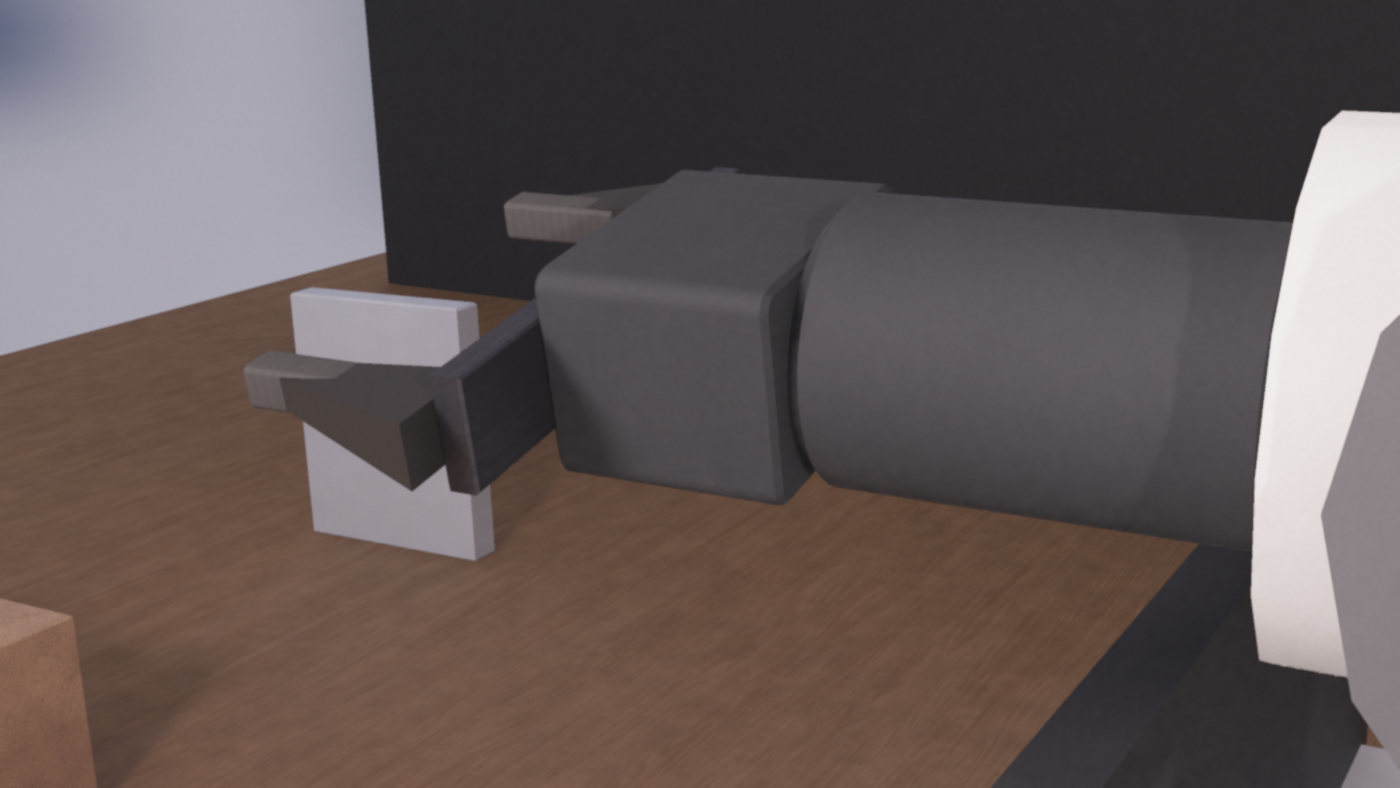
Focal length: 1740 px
The spot at pixel (1397, 160) lies at roughly 23 centimetres from the camera.
The camera is separated from the spot at pixel (311, 450) by 309 centimetres.
In this photo, of the spot at pixel (1181, 198) and the spot at pixel (365, 772), the more distant one is the spot at pixel (1181, 198).
The spot at pixel (543, 447) and the spot at pixel (311, 450) sit about 63 centimetres from each other.
As the crow flies, the spot at pixel (1397, 160) to the spot at pixel (463, 40) is 487 centimetres.
Checking the spot at pixel (463, 40) against the spot at pixel (543, 447), the one with less depth is the spot at pixel (543, 447).
The spot at pixel (1181, 198) and the spot at pixel (897, 15) are 81 centimetres apart.
In this image, the depth of the spot at pixel (897, 15) is roughly 410 centimetres.
